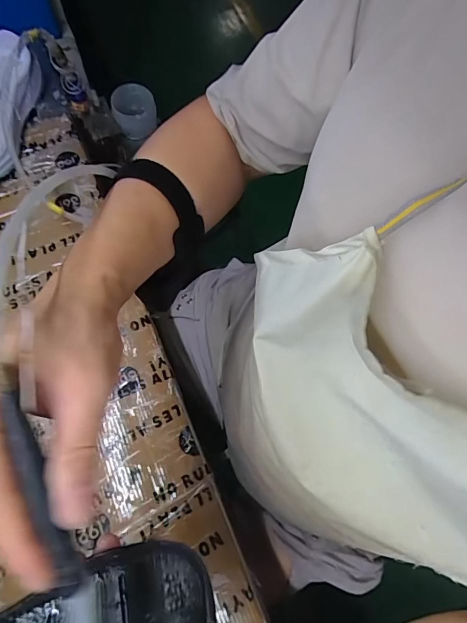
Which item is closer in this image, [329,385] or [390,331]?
[390,331]

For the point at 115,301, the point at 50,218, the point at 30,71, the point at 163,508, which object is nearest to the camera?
the point at 115,301

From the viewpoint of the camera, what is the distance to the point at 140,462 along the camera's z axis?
0.43m

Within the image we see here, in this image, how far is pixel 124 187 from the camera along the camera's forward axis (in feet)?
0.90

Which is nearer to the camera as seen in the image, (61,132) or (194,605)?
(194,605)

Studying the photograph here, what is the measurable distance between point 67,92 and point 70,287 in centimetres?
53.1

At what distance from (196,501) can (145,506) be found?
5.3 centimetres

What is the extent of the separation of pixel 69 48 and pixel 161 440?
757 mm

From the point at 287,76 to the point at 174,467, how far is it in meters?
0.38

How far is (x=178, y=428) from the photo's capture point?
44.2cm

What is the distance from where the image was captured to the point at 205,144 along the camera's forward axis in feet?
1.05

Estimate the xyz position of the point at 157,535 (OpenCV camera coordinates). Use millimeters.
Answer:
(-78, 229, 401)

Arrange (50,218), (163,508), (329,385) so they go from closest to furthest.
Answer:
1. (329,385)
2. (163,508)
3. (50,218)

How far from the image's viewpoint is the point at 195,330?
0.57m

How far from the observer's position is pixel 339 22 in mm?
223

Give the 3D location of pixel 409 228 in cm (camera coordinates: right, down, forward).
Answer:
(8.8, -4.1, 19.6)

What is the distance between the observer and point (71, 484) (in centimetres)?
17.5

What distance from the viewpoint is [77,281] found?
222 mm

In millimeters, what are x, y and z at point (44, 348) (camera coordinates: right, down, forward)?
(-88, 17, 183)

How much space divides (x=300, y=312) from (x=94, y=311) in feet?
0.40

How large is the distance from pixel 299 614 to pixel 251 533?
0.12m

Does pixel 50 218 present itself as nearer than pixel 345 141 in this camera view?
No

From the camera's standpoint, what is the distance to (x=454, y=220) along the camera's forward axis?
18.3 centimetres
